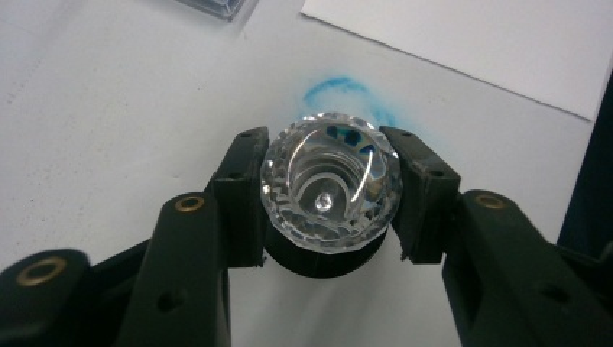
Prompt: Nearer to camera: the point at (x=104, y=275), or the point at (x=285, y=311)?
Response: the point at (x=104, y=275)

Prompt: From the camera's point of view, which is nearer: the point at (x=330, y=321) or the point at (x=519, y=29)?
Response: the point at (x=330, y=321)

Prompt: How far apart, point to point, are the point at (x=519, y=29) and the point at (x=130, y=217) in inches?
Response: approx. 8.3 inches

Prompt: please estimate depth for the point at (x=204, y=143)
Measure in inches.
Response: approx. 5.9 inches

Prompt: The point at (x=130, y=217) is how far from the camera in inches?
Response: approx. 5.6 inches

